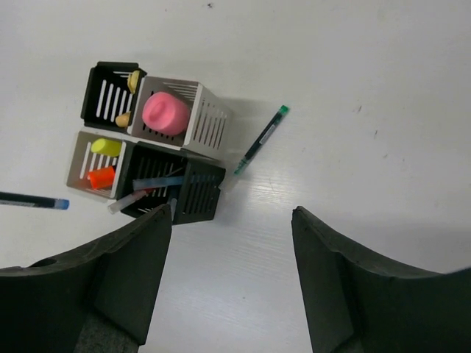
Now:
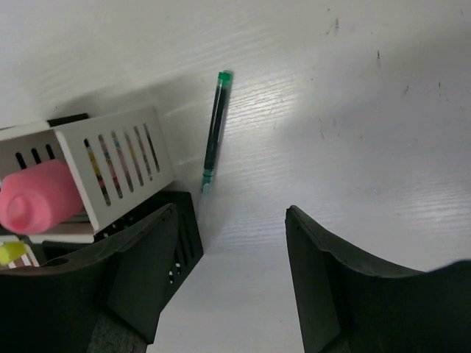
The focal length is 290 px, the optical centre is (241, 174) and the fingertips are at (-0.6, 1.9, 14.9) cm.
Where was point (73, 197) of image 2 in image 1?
[183, 123]
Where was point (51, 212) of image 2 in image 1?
[171, 121]
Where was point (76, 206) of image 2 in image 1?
[179, 129]
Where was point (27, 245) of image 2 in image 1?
[124, 143]
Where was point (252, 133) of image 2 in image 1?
[285, 147]
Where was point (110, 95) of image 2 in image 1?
[215, 94]
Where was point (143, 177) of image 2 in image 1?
[211, 144]
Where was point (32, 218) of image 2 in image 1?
[159, 118]
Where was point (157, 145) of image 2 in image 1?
[224, 133]
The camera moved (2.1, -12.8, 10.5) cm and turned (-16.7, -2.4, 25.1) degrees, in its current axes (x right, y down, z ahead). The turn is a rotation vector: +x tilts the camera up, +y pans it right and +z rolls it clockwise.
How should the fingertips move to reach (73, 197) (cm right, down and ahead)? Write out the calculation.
In image 1: (183, 123)
Lens distortion: small
Corrected for the turn = (183, 123) rotated by (16.7, 2.4, -25.1) degrees = (154, 63)
Parallax in y = 63 - 197 = -134 px
Pixels from centre = 63 - 174 = -111 px
Depth = (focal length * move down - pixels from centre * move ahead) / parallax = (290 * (-12.8) - (-111) * 10.5) / (-134) = (-3712 - (-1165.5)) / (-134) = -2546.5 / (-134) = 19.0 cm
Right of the camera = (x - centre x) * depth / focal length = (73 - 241) * 19.0 / 290 = -11.0 cm
Down from the camera = (y - centre y) * depth / focal length = (197 - 174) * 19.0 / 290 = 1.5 cm
From the fingertips = (right, down, depth) - fingertips = (-11.0, 1.5, 19.0) - (-0.6, 1.9, 14.9) = (-10.4, -0.4, 4.1) cm
Is that point where the fingertips would close? no
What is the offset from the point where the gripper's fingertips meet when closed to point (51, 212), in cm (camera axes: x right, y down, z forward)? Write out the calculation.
In image 1: (171, 121)
Lens distortion: small
Corrected for the turn = (171, 121) rotated by (16.7, 2.4, -25.1) degrees = (142, 67)
Parallax in y = 67 - 212 = -145 px
Pixels from centre = 67 - 174 = -107 px
Depth = (focal length * move down - pixels from centre * move ahead) / parallax = (290 * (-12.8) - (-107) * 10.5) / (-145) = (-3712 - (-1123.5)) / (-145) = -2588.5 / (-145) = 17.9 cm
Right of the camera ~ -11.9 cm
Down from the camera ~ 2.4 cm
From the fingertips = (right, down, depth) - fingertips = (-11.9, 2.4, 17.9) - (-0.6, 1.9, 14.9) = (-11.3, 0.5, 3.0) cm
Is that point where the fingertips would close? no
